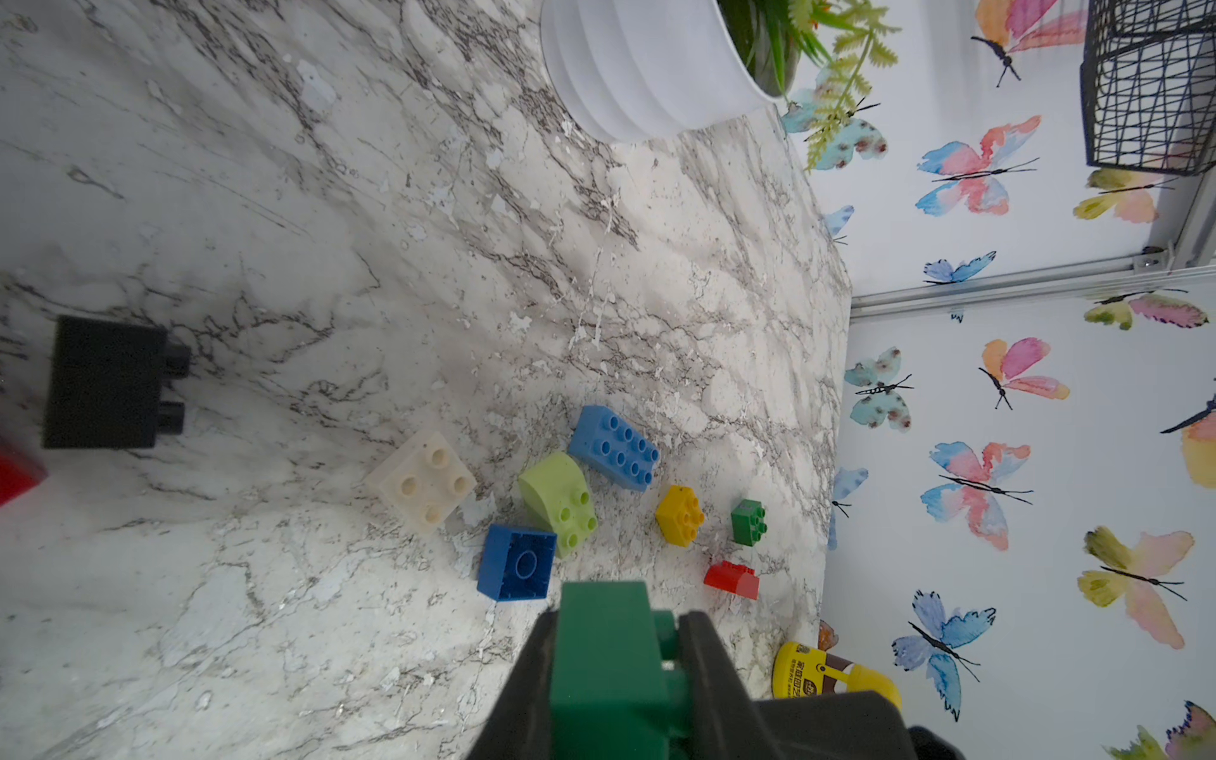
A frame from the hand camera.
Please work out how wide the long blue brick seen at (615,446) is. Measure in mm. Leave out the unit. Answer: 36
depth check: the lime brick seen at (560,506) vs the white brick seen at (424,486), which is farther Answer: lime brick
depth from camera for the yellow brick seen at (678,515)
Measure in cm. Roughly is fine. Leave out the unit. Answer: 33
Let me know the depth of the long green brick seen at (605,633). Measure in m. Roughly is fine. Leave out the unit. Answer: 0.08
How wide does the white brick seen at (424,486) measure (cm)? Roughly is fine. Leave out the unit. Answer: 4
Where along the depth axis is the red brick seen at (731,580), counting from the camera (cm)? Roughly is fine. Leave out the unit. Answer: 39
